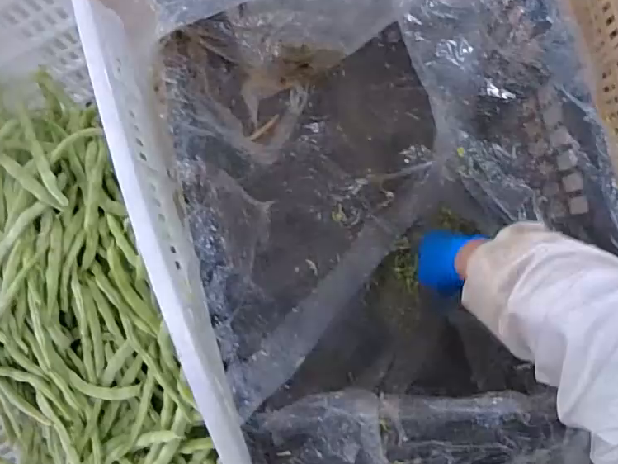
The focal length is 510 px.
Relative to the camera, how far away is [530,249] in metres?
0.38

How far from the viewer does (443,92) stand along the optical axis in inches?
19.62

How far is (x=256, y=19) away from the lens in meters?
0.43

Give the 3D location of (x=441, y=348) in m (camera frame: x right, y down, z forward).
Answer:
(0.163, 0.146, 0.604)

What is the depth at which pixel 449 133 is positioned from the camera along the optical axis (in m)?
0.52

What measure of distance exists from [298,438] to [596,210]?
1.045ft

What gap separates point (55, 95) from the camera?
602 millimetres

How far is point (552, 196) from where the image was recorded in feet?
1.51

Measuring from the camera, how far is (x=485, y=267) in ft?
1.27

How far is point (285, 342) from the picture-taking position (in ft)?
1.36

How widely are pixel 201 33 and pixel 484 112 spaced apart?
288 mm

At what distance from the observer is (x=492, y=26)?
431 mm

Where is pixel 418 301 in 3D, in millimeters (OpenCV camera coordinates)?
(142, 92, 652)

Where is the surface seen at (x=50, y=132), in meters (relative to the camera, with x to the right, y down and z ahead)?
(-0.329, -0.120, 0.577)

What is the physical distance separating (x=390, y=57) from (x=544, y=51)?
0.605 ft
